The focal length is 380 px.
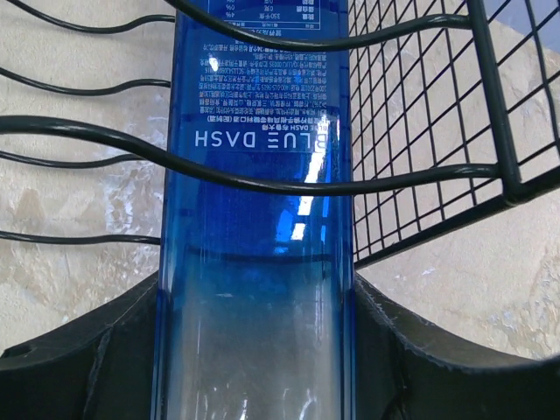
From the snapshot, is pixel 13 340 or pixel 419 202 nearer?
pixel 13 340

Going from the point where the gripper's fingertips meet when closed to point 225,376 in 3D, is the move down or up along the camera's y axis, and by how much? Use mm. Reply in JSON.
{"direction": "down", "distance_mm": 21}

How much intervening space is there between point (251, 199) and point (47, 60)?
0.523 ft

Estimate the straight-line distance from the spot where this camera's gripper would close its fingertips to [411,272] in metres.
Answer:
0.102

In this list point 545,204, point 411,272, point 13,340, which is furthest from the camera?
point 545,204

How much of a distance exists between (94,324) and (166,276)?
2.7cm

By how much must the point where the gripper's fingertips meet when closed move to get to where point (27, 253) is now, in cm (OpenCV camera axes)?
(-10.6, -0.6, 2.1)

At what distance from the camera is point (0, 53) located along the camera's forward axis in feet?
0.629

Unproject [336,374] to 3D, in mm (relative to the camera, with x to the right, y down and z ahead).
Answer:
(16, 47, 107)

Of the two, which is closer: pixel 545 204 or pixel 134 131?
pixel 134 131

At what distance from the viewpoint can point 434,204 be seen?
8.83 inches

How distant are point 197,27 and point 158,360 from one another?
0.344 ft

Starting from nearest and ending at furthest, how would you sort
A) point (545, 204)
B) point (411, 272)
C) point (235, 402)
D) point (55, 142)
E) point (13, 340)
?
point (235, 402), point (13, 340), point (55, 142), point (411, 272), point (545, 204)

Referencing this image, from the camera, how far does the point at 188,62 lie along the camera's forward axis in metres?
0.121

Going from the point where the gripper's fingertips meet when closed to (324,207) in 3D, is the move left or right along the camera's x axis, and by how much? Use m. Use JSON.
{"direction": "right", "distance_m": 0.022}

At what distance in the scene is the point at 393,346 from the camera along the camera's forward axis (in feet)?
0.261

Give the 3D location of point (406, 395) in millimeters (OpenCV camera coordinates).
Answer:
(24, 36, 72)

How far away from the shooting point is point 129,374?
0.309 ft

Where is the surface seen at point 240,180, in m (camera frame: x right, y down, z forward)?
(-0.010, -0.007, 0.095)

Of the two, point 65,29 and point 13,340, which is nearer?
point 13,340

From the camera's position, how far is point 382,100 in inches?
9.35

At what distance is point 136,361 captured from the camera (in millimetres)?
98

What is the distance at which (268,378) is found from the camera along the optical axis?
0.105 meters

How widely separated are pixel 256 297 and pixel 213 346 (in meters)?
0.018

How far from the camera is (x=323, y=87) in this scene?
12.0cm

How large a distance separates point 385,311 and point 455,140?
0.596 feet

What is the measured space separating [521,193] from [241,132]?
7.6cm
